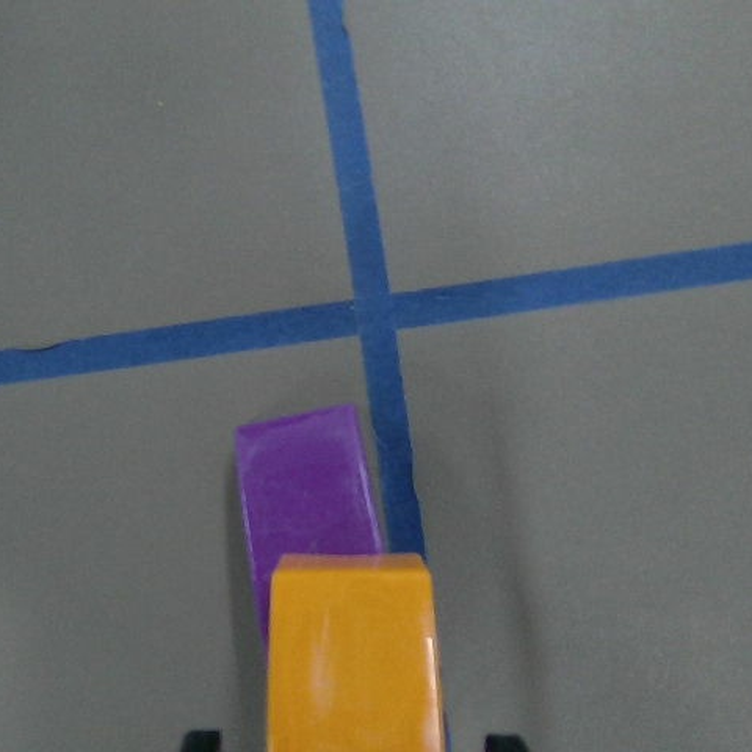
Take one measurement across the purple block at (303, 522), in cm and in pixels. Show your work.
Real span ~ 3.2 cm
Edges: (246, 534), (375, 509)
Apparent span = sqrt((375 - 246)**2 + (534 - 509)**2) = 131 px
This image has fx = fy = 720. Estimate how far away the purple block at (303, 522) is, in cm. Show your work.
Distance from the camera = focal length * real span / apparent span = 720 * 3.2 / 131 = 17.6 cm
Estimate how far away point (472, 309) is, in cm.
19.7
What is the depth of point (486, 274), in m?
0.197
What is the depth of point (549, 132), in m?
0.196
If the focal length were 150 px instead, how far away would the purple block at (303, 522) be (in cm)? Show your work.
Distance from the camera = focal length * real span / apparent span = 150 * 3.2 / 131 = 3.7 cm
